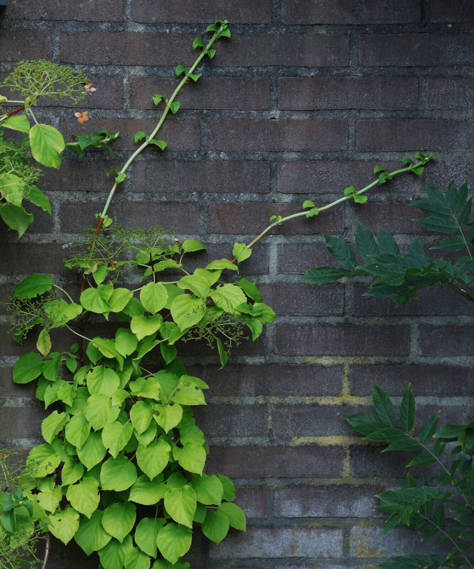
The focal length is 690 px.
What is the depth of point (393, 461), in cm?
105.8
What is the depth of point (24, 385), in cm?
103.6
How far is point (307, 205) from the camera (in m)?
1.019
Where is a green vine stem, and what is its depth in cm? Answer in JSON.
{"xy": [164, 112], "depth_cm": 101.0}
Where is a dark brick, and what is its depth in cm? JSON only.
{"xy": [132, 126], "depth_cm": 102.0}
